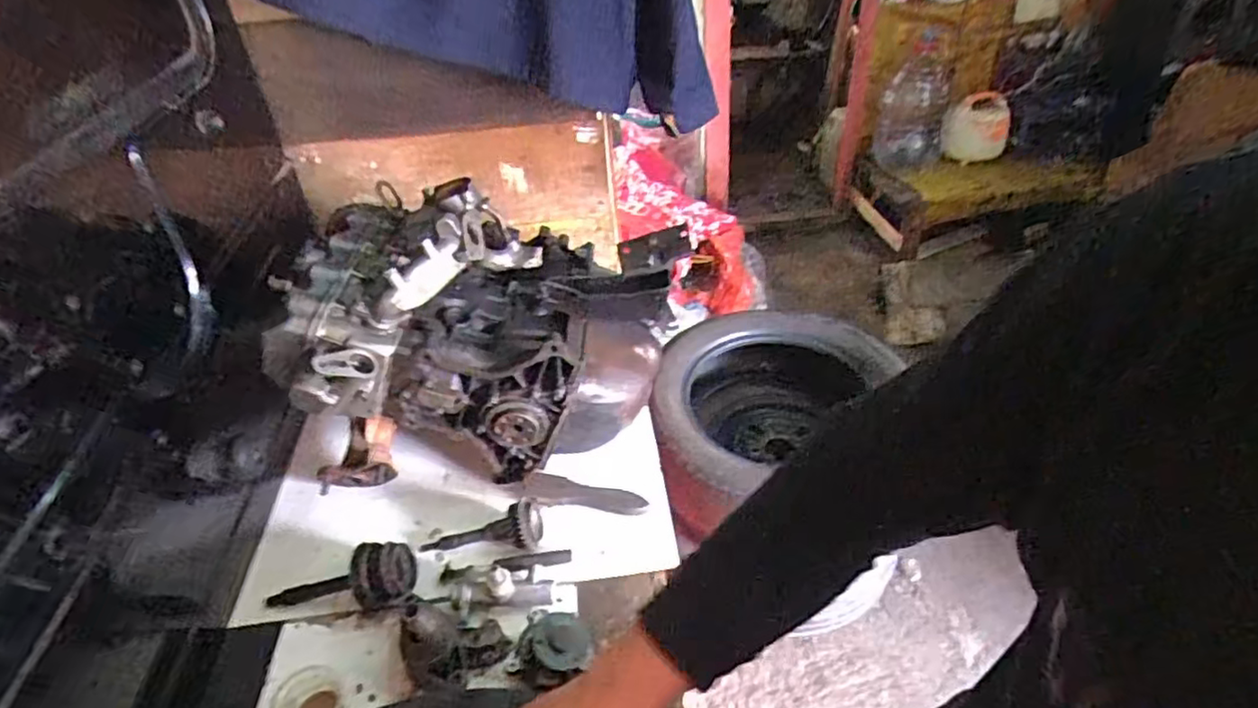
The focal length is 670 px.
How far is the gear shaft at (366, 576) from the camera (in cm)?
84.8
